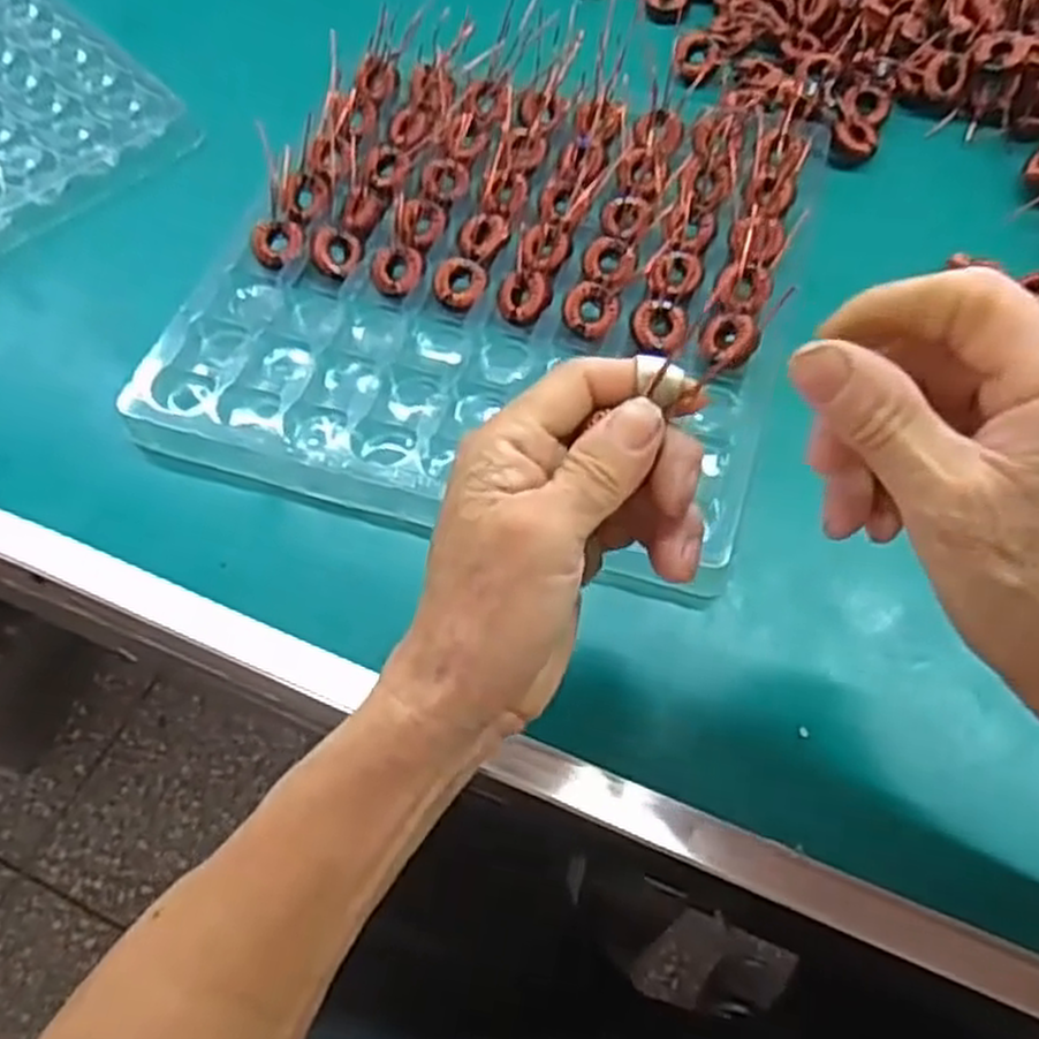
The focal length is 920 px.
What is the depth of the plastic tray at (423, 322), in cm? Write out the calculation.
Edges: (131, 375), (741, 518)
True size ≈ 32.2 cm
Size in the image = √((741 - 131)² + (518 - 375)²) = 627 px
Distance from the camera = focal length · true size / size in the image = 920 · 32.2 / 627 = 47.2 cm
